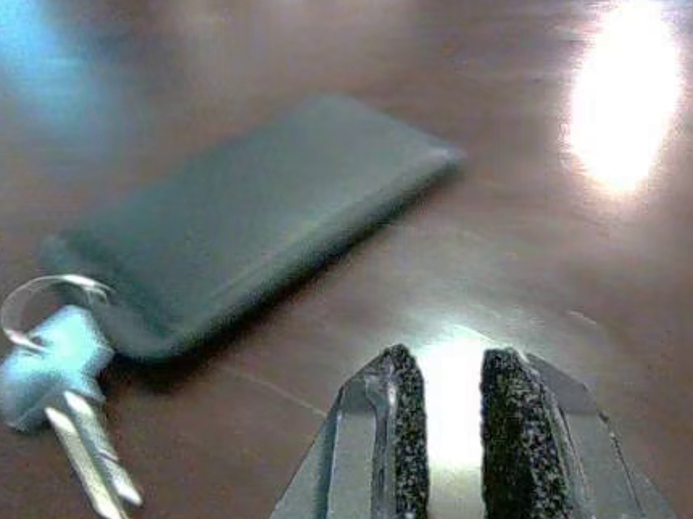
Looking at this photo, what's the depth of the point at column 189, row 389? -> approx. 0.140 meters
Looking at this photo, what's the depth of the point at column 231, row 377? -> approx. 0.141 meters
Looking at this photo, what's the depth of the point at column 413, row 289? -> approx. 0.153 meters
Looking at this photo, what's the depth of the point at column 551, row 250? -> approx. 0.154 meters
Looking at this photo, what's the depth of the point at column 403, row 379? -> approx. 0.090 meters
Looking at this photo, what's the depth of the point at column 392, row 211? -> approx. 0.175 meters
